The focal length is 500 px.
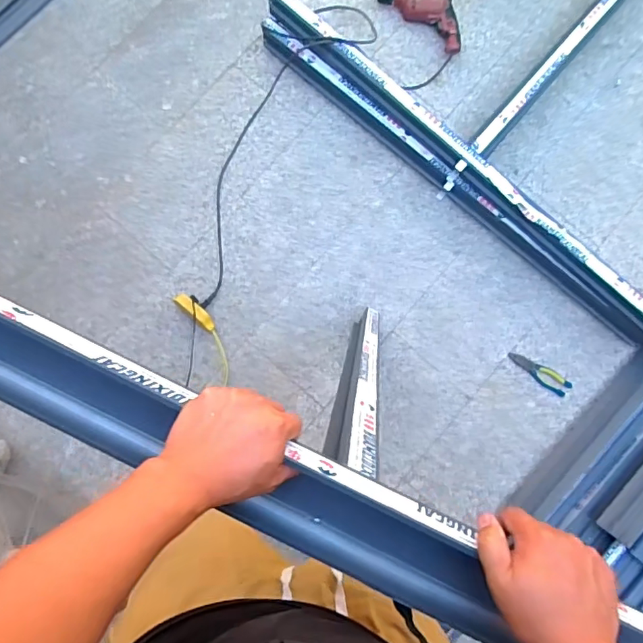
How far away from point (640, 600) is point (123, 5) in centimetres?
225.4

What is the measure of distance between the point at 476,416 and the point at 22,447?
1.275 metres

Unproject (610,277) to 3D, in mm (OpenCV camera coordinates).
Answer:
(763, -117, 1342)

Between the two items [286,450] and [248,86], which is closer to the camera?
[286,450]

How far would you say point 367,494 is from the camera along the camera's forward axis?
49.3cm

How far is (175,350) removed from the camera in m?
1.420

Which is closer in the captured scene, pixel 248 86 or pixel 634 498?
pixel 634 498

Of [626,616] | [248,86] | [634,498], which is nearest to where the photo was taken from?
[626,616]

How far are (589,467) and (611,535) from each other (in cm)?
17.6

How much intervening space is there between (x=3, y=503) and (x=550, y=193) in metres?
1.752

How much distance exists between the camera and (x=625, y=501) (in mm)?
1372

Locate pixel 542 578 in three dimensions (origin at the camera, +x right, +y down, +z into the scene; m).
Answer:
(0.191, 0.222, 0.439)

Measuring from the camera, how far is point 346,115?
151.7 cm

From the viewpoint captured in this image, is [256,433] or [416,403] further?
[416,403]

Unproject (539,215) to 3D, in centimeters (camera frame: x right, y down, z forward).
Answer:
(57.5, -28.2, 133.7)

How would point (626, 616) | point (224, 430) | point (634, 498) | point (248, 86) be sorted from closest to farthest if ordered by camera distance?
point (224, 430) → point (626, 616) → point (634, 498) → point (248, 86)

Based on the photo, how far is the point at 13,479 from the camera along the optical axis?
133.0 cm

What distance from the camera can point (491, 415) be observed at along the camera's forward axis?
4.732 ft

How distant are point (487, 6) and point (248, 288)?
118.0cm

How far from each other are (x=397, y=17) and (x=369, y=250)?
2.493ft

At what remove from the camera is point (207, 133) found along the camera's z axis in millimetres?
1487

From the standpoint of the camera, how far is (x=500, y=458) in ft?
4.700

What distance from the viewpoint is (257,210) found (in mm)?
1467
